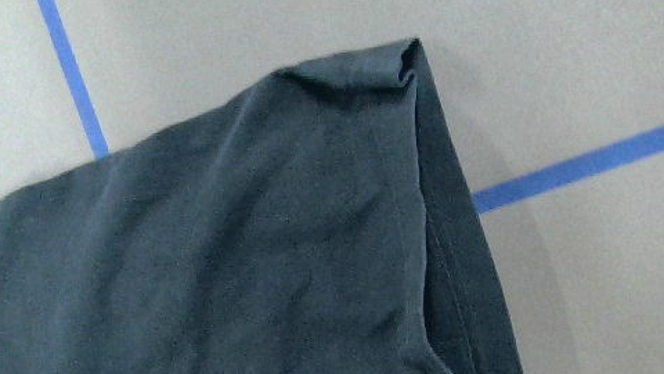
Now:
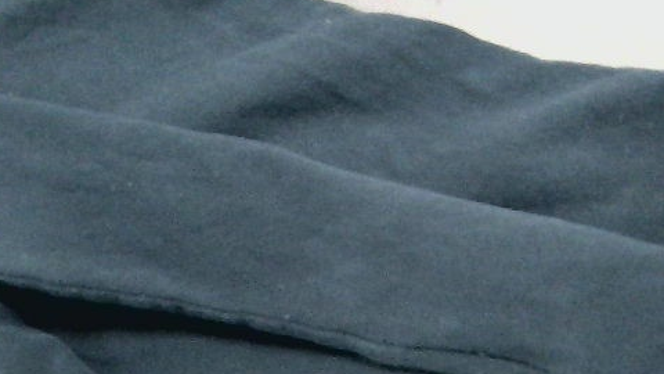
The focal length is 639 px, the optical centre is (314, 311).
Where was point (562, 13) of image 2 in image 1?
out of view
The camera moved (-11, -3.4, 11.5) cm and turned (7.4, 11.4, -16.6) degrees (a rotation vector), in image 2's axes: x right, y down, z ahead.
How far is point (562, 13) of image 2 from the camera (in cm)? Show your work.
In image 1: out of view, so can't triangulate
Depth by eye ≈ 19.3 cm
